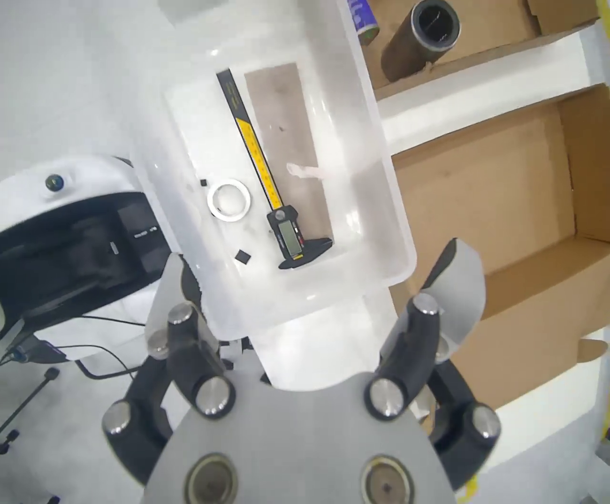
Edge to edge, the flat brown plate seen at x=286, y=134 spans 57 millimeters.
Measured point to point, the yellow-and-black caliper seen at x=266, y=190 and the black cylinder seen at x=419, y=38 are 204 millimeters apart.
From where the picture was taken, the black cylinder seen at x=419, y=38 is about 192 millimeters away.
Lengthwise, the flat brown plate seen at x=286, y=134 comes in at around 198 millimeters.
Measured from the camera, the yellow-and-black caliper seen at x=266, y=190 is 266 millimeters away.
